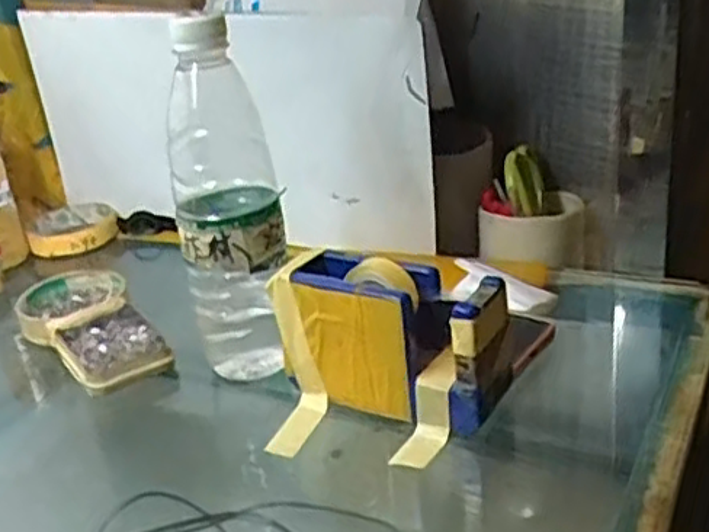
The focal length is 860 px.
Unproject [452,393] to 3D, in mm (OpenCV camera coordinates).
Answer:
(53, 69, 467)

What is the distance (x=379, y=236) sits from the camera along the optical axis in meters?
0.731

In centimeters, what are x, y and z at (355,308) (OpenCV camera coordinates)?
(0.0, 2.4, 48.4)

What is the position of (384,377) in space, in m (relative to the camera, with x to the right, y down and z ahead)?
(0.017, 0.064, 0.494)

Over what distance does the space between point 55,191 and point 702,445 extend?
2.192ft

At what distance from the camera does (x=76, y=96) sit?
85.0 centimetres

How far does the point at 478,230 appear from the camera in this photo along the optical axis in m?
0.697

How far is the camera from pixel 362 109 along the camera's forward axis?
65.3 centimetres

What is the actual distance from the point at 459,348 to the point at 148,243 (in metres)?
0.466

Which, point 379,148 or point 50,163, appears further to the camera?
point 50,163

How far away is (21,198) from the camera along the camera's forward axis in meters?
0.891

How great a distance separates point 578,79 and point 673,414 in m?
0.318

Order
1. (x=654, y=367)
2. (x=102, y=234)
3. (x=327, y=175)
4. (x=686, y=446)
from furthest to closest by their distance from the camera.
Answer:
(x=102, y=234)
(x=327, y=175)
(x=654, y=367)
(x=686, y=446)

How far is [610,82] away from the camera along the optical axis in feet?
2.171

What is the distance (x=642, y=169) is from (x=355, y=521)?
1.301 ft

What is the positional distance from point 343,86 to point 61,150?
378 mm

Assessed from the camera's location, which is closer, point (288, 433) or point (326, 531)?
point (288, 433)

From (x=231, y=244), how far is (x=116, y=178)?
15.98 inches

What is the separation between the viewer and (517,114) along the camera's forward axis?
80.9 centimetres

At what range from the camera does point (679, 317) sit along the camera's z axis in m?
0.600

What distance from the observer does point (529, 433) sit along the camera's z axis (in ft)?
2.408

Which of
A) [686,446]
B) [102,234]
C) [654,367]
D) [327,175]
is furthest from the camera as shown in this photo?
[102,234]

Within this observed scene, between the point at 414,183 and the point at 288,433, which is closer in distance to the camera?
the point at 288,433
